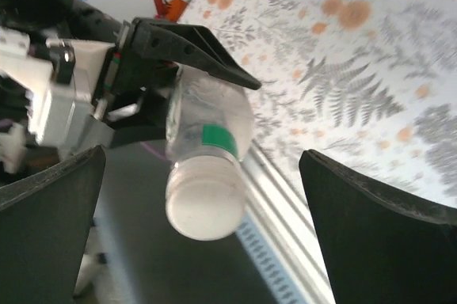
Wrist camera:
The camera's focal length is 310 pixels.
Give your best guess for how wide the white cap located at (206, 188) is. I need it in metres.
About 0.039m
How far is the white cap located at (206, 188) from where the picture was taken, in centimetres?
About 14.9cm
